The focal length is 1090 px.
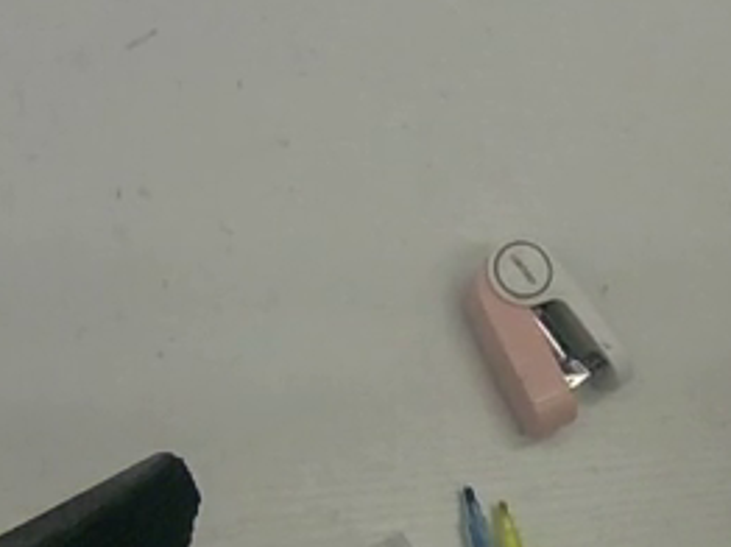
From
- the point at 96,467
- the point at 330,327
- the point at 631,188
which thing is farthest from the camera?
the point at 631,188

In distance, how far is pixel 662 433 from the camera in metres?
0.390

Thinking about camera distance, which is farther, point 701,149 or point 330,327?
point 701,149

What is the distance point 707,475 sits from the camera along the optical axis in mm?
386

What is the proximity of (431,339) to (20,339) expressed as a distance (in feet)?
0.439

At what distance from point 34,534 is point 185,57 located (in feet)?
1.038

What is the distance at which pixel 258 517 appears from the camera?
14.22 inches

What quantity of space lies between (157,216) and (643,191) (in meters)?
0.183

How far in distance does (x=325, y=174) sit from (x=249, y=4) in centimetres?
7.4

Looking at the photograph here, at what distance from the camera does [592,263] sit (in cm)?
41.1

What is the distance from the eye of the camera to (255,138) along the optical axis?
410mm

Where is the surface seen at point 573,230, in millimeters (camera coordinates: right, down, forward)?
(80, -17, 415)

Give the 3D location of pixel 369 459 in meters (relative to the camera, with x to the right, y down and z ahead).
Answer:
(0.002, 0.063, 0.373)

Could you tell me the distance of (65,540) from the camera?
0.120 m

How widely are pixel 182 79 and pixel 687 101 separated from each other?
0.200 m

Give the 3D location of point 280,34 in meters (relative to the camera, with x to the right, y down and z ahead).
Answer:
(-0.030, -0.089, 0.427)

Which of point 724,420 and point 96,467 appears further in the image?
point 724,420

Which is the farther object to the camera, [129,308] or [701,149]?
[701,149]

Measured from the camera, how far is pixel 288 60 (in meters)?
0.424

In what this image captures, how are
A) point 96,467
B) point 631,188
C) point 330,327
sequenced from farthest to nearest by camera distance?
point 631,188
point 330,327
point 96,467

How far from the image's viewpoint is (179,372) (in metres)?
0.376

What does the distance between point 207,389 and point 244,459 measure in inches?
1.04

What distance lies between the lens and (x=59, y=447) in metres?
0.362
